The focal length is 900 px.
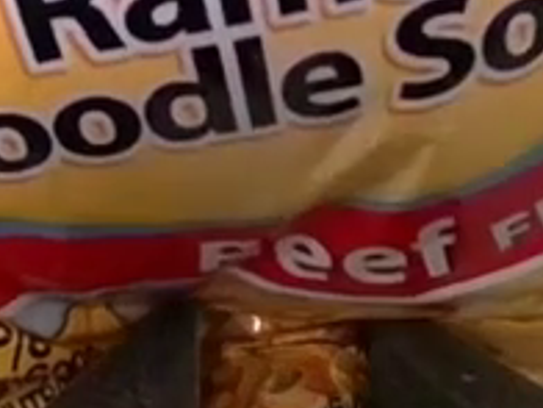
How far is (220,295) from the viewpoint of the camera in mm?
91

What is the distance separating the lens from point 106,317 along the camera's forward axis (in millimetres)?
91

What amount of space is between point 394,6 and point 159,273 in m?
0.034

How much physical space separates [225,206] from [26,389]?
0.095 ft

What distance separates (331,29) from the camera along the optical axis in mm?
70

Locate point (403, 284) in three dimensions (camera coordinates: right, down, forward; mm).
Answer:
(13, 8, 91)

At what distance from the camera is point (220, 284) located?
89 millimetres

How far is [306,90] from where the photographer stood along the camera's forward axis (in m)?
0.074

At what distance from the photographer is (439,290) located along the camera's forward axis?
92 mm

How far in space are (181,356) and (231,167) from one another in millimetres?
22

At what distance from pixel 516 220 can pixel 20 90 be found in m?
0.049

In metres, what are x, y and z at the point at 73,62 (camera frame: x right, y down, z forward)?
(-0.016, -0.011, 0.069)

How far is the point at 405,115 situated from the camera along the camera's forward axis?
0.077 m

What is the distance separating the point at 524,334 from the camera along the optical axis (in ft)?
0.334

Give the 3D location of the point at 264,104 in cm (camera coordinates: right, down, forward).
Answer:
(-0.1, -0.8, 7.4)

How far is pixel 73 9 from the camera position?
66 mm
